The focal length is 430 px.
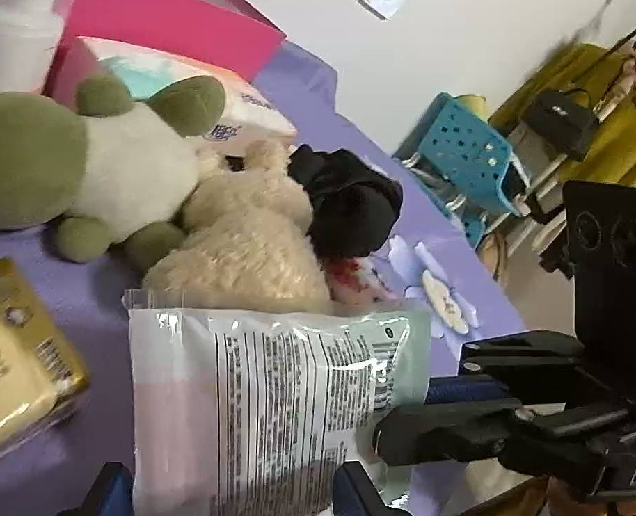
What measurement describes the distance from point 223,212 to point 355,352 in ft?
0.280

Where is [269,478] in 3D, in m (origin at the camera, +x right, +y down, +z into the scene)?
(-0.012, 0.060, 0.106)

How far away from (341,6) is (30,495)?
70.5 centimetres

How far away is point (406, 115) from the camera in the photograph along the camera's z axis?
3.105ft

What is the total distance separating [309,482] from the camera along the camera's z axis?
11.2 centimetres

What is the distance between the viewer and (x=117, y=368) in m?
0.131

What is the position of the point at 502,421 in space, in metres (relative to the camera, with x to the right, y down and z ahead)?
(0.060, 0.047, 0.119)

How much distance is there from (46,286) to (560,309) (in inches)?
63.64

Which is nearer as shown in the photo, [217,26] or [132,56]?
[132,56]

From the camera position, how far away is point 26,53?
0.472ft

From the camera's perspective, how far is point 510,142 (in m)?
1.225

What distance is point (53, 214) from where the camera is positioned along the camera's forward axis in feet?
0.453

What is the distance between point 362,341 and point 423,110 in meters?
0.954

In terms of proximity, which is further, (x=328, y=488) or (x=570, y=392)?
(x=570, y=392)

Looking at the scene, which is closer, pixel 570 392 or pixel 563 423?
pixel 563 423

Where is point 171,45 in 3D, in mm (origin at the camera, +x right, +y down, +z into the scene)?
(-89, -151, 257)

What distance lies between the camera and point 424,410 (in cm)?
12.2

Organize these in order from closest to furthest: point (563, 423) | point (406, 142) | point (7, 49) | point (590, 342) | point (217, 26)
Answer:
point (563, 423), point (7, 49), point (590, 342), point (217, 26), point (406, 142)

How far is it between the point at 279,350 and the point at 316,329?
14mm

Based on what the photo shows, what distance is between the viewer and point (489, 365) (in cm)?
16.5

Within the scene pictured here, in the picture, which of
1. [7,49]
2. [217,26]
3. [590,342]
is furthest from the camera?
[217,26]

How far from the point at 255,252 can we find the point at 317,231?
54 millimetres

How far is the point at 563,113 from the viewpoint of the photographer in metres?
1.032
